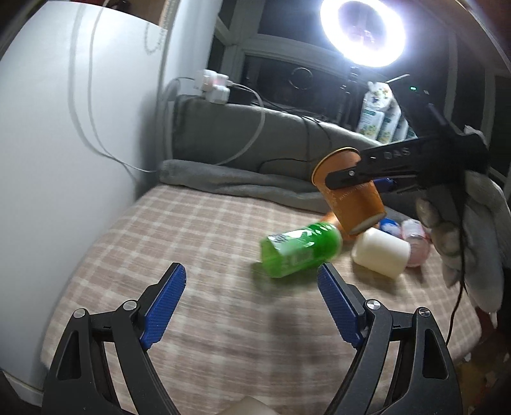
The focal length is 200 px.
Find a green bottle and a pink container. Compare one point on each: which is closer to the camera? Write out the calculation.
Green bottle: pixel (300, 249), depth ≈ 25.0 cm
Pink container: pixel (415, 242), depth ≈ 29.6 cm
Comparison: 25.0 < 29.6
Closer to the camera: green bottle
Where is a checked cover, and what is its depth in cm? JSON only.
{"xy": [197, 229], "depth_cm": 32.3}
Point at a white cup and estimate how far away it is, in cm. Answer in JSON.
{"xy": [380, 252], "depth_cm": 27.1}
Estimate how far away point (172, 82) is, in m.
0.404
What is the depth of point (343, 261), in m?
0.319
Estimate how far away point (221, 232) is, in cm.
32.8
